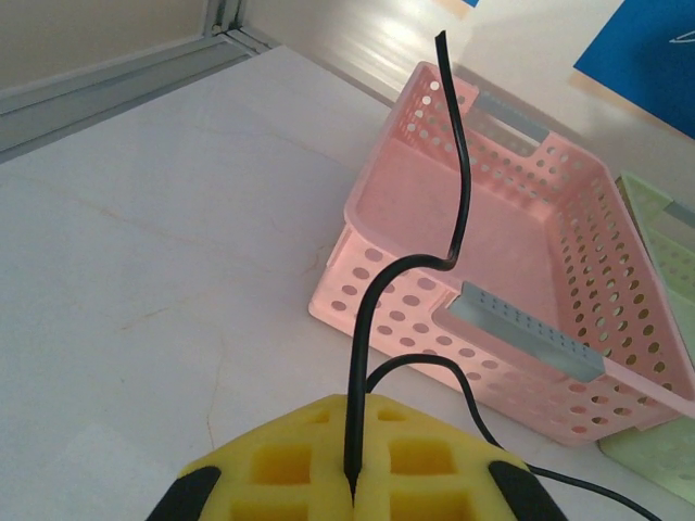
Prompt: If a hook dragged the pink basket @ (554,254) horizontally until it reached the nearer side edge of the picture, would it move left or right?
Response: Right.

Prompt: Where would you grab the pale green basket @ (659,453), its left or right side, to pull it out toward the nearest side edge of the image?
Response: Right.

